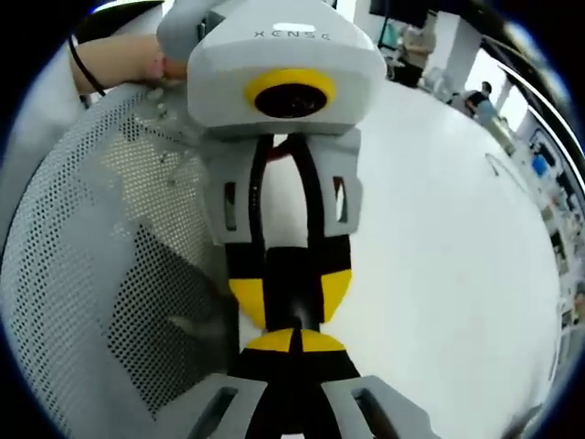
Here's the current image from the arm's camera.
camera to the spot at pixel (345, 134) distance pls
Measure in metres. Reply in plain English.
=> The distance from the camera to the spot at pixel (345, 134) is 0.092 m.
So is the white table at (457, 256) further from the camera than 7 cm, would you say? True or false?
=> True
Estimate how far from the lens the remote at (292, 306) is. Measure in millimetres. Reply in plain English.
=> The estimated depth of the remote at (292, 306) from the camera is 121 mm.
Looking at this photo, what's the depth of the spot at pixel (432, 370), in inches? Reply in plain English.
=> Along the camera's viewing axis, the spot at pixel (432, 370) is 4.5 in out.
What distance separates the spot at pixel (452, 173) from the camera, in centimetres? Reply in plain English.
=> Measured from the camera, the spot at pixel (452, 173) is 24.7 cm away.
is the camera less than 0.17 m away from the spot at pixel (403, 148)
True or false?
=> False
